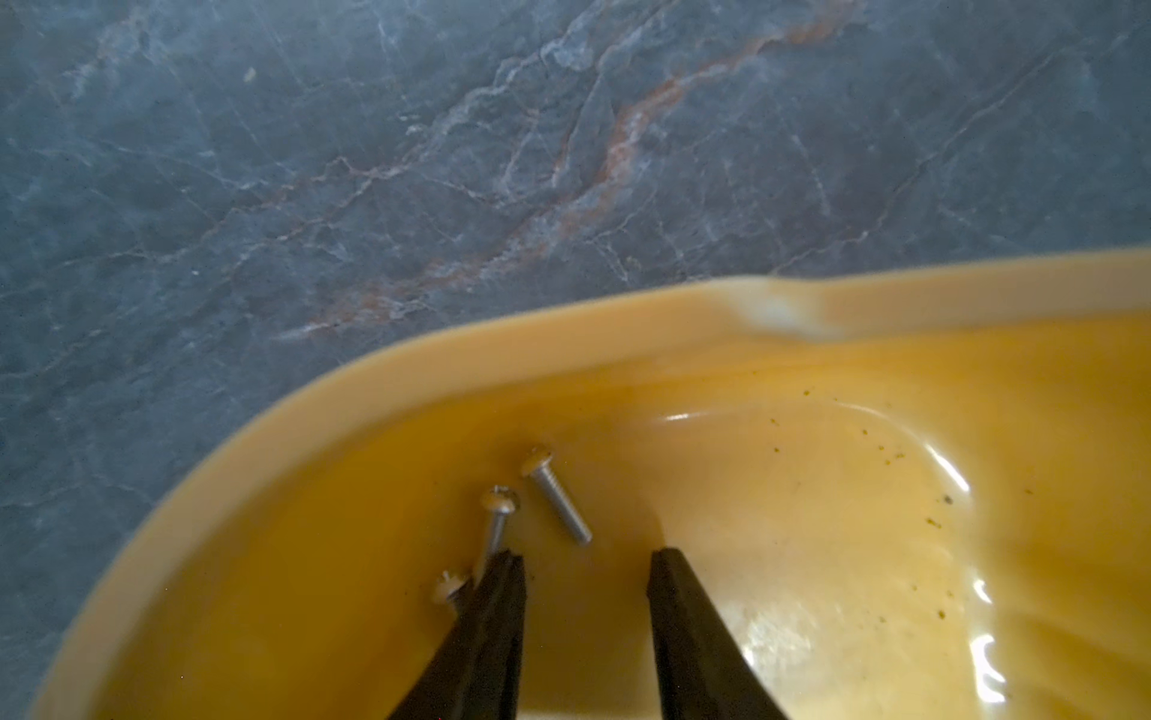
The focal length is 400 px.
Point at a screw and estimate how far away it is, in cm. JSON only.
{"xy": [537, 466], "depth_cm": 9.5}
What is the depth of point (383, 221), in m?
0.104
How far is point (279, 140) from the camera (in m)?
0.105
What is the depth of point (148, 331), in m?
0.102
